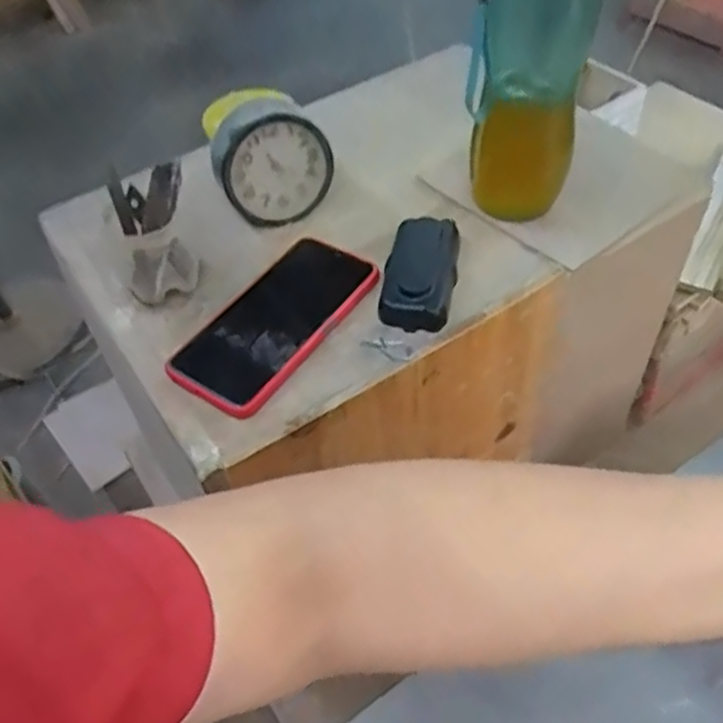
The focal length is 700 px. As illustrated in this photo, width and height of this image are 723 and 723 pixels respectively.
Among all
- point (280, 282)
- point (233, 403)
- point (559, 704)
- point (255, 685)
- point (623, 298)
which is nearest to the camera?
point (255, 685)

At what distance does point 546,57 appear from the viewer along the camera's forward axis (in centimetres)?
48.6

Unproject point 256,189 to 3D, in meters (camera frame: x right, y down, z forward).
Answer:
(-0.085, -0.140, 0.571)

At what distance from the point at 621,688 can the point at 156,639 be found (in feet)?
1.979

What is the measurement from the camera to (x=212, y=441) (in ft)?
1.492

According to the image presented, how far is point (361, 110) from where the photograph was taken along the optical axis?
65.7 centimetres

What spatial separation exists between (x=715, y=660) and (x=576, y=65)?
1.791ft

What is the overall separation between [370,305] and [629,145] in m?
0.253

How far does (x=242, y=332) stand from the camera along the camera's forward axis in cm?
49.7

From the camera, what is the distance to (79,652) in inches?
7.14

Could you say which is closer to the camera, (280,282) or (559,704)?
(280,282)

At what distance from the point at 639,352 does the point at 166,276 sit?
470 mm

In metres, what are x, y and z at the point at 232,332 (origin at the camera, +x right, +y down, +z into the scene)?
(-0.092, -0.020, 0.498)

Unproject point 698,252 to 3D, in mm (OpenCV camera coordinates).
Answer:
(340, -110, 709)

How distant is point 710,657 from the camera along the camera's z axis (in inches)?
26.02

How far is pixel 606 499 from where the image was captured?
0.885ft

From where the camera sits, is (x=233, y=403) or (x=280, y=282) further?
(x=280, y=282)

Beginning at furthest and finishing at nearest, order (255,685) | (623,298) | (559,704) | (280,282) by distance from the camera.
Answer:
1. (559,704)
2. (623,298)
3. (280,282)
4. (255,685)

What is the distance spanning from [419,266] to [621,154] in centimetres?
20.4

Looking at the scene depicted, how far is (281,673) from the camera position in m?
0.252

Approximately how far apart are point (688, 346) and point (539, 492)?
59.8 centimetres

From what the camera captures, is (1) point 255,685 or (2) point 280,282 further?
(2) point 280,282

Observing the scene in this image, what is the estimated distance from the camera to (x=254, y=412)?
468 millimetres
